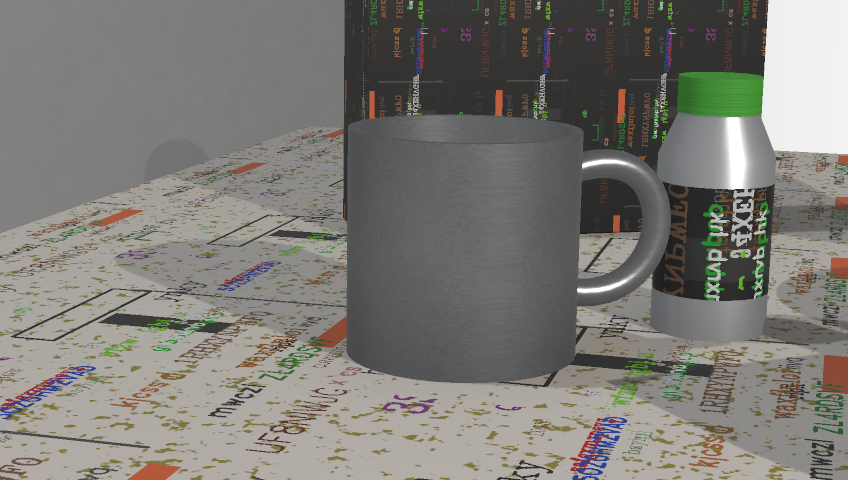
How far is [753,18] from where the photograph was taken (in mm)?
748

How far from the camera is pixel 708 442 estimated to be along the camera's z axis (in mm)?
445

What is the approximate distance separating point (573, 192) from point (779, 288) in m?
0.168

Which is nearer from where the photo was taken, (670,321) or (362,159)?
(362,159)

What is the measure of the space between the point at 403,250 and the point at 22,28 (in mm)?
3340

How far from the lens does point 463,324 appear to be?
0.495m

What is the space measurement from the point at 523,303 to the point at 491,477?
0.096 m

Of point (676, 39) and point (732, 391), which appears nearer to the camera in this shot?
point (732, 391)

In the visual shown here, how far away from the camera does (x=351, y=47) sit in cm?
74.2

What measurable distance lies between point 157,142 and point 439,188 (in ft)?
11.888

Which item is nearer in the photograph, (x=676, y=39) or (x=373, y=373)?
(x=373, y=373)

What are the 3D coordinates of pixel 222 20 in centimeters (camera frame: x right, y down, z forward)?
(-53.8, -58.6, 415.5)

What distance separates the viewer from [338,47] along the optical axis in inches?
178.16

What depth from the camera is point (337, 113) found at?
4.561m

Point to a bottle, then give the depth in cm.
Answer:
(716,211), 54.6 cm

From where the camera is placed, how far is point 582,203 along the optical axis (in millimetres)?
745

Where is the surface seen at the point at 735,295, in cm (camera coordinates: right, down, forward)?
(11.1, 2.0, 55.2)

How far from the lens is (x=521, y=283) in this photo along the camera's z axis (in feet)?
1.629
